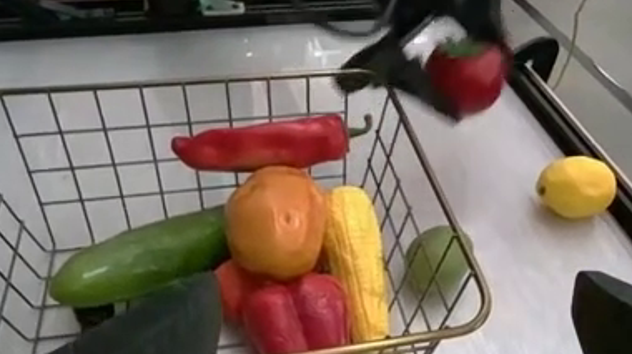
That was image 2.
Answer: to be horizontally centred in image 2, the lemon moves left.
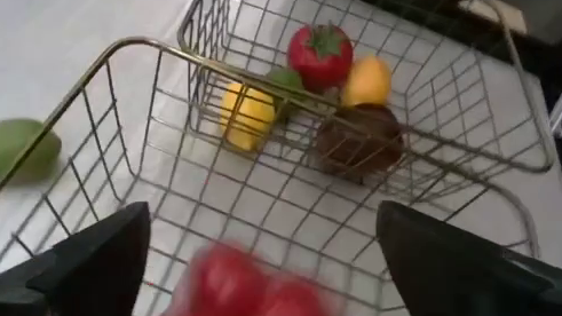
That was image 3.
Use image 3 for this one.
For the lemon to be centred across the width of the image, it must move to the left.
